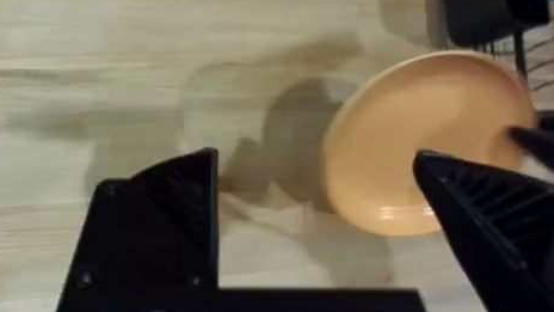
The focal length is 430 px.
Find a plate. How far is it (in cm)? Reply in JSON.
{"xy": [413, 139], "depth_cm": 37.1}
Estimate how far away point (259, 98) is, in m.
0.51
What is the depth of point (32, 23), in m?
0.45
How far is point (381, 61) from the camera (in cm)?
55.6
